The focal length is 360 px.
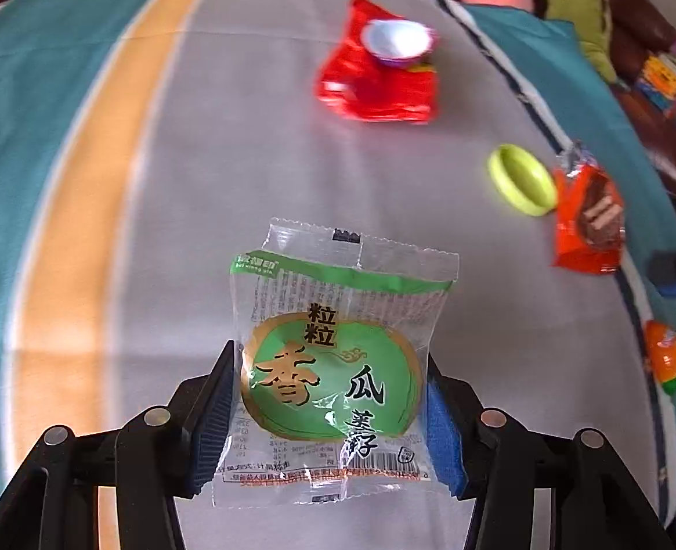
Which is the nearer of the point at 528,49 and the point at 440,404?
the point at 440,404

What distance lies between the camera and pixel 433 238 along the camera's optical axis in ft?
0.583

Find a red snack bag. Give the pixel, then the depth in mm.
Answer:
[380, 81], 213 mm

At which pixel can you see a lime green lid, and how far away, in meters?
(521,178), 0.222 meters

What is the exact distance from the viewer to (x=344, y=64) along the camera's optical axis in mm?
212

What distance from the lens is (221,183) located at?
0.161 metres

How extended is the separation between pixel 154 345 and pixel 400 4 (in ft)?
1.457

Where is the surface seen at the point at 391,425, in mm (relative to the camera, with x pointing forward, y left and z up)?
(95, -16, -43)

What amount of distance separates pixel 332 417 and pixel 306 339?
0.077ft

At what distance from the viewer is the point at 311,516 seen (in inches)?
4.27

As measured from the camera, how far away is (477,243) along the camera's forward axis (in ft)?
0.605

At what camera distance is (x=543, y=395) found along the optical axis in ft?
0.505

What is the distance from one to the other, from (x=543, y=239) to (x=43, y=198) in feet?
0.958

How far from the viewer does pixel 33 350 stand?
4.09 inches

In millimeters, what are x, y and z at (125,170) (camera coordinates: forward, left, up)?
(151, 107, 52)

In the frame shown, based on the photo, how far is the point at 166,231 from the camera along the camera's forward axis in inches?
5.64

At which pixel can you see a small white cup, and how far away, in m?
(397,38), 0.226 m

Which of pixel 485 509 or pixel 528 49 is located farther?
pixel 528 49

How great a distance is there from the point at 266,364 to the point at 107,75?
0.229 metres

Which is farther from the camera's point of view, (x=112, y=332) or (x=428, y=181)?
(x=428, y=181)
